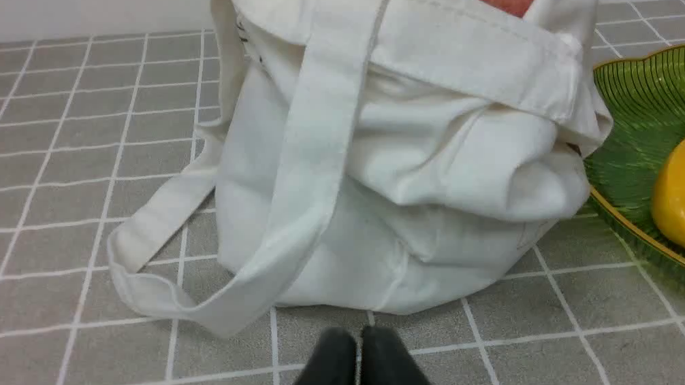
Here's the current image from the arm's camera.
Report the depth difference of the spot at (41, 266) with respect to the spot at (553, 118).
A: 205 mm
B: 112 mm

B: 112 mm

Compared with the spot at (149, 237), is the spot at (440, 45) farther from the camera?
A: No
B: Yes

A: No

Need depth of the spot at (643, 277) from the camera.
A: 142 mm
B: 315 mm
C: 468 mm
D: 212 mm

B: 315 mm

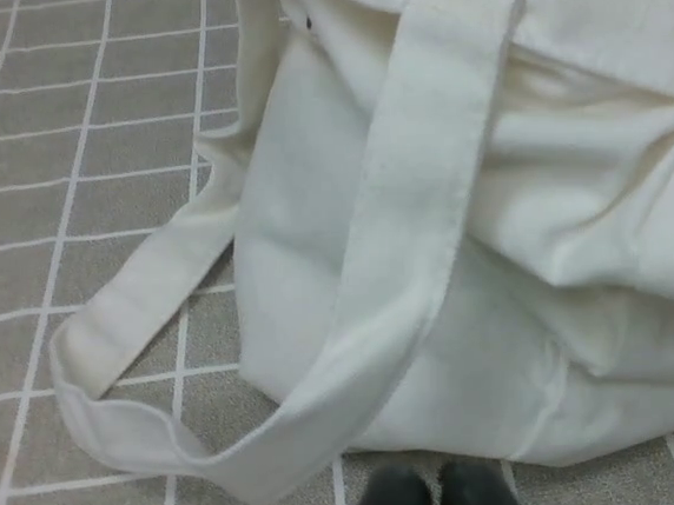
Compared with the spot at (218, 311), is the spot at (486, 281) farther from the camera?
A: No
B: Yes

A: No

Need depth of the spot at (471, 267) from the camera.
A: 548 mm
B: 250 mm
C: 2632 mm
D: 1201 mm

B: 250 mm

